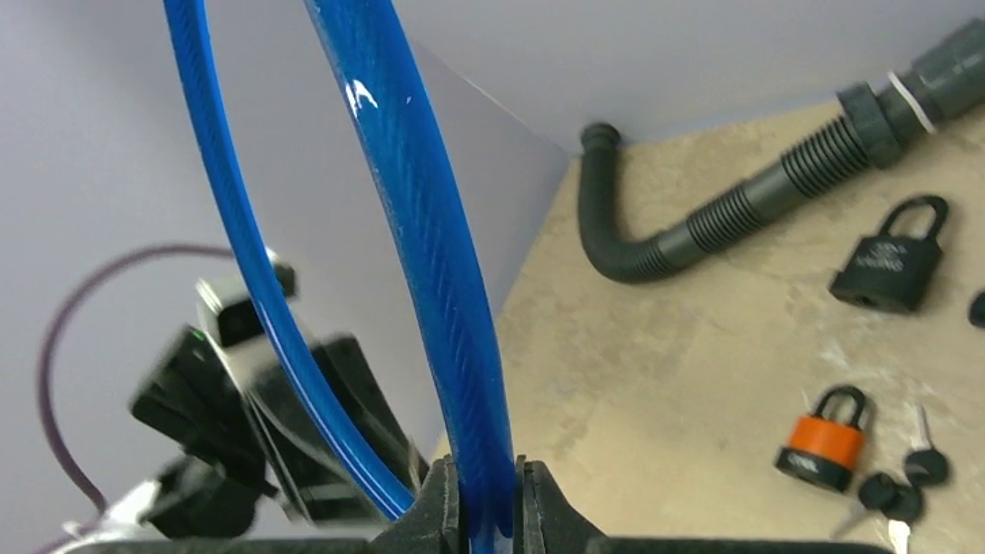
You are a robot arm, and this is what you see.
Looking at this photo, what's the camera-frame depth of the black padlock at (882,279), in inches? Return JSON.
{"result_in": 15.6}

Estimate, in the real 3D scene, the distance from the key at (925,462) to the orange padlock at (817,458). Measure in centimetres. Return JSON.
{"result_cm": 5.9}

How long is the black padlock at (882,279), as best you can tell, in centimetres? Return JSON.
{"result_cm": 9.0}

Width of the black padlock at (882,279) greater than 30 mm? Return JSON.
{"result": true}

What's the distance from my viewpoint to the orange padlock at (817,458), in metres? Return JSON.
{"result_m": 0.385}

